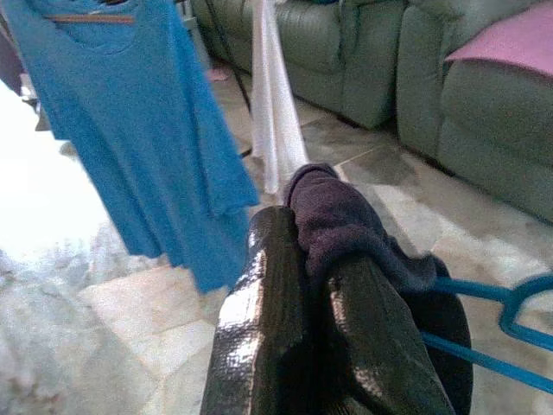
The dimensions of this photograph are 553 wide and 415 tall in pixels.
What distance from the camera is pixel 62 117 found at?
53.4 cm

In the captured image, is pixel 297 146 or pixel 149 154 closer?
pixel 149 154

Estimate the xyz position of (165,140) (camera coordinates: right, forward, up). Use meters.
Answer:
(-0.174, 0.535, 0.101)

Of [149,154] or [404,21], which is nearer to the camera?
[149,154]

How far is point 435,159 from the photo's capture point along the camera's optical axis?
1.159m

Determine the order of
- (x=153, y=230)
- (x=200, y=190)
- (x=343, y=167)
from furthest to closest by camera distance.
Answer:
(x=343, y=167)
(x=153, y=230)
(x=200, y=190)

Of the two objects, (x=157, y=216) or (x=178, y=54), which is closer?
(x=178, y=54)

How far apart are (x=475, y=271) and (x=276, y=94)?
681 millimetres

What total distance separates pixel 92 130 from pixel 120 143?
0.055m

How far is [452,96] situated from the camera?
0.930 meters

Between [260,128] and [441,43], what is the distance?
0.532 metres

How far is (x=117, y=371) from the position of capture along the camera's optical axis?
827 millimetres

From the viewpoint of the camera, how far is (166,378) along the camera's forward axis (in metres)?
0.804

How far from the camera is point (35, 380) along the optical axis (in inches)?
32.82

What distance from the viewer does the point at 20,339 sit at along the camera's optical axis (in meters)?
0.911

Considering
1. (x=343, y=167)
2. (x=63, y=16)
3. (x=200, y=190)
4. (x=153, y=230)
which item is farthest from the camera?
(x=343, y=167)

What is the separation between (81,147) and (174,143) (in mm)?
163

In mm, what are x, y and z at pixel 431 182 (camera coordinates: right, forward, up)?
(501, 1149, 77)

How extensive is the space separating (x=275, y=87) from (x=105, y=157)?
15.95 inches

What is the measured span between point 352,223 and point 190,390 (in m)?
0.843

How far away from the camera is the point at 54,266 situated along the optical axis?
3.500 ft

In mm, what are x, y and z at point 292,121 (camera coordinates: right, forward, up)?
(32, 846, 205)

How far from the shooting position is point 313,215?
0.076m
